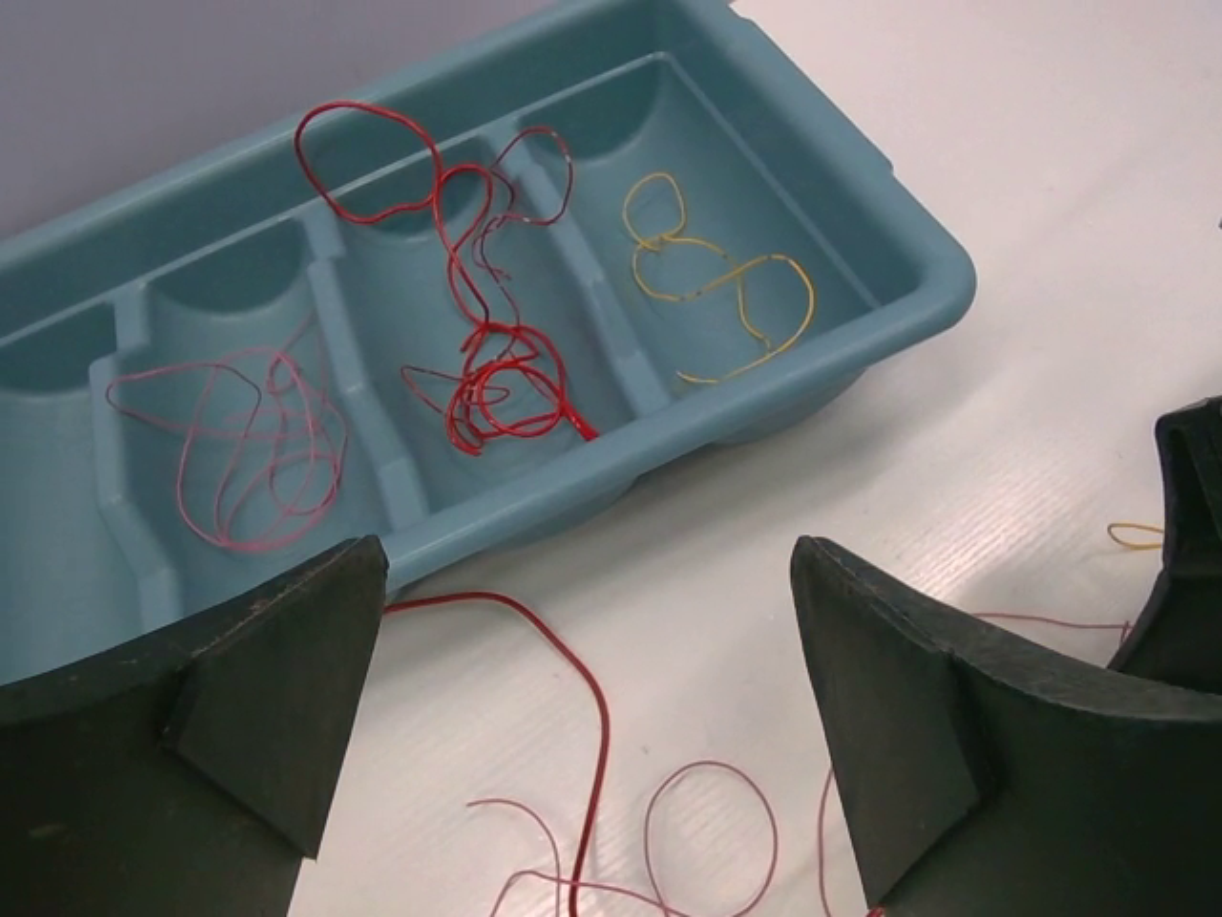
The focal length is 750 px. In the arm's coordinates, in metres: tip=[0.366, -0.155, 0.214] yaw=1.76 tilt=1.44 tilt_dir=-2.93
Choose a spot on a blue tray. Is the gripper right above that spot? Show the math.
Blue tray: pixel (214, 256)
Spot straight below the gripper: (695, 746)
Gap right in the picture ~ -0.262 m
Gap up in the picture ~ 0.276 m
Picture right, in the arm's axes = (cos(yaw), sin(yaw)) = (cos(1.76), sin(1.76)) = (-0.188, 0.982)
Picture up, in the arm's axes = (-sin(yaw), cos(yaw)) = (-0.982, -0.188)
Move = gap right * picture right + gap up * picture up = -0.262 * (-0.188, 0.982) + 0.276 * (-0.982, -0.188) = (-0.222, -0.309) m
Goal = tip + move = (0.366, -0.155) + (-0.222, -0.309) = (0.144, -0.464) m
Distance to move = sqrt((-0.222)**2 + (-0.309)**2) = 0.380 m
Lined up (within 0.02 m)? 0.380 >= 0.02, so no
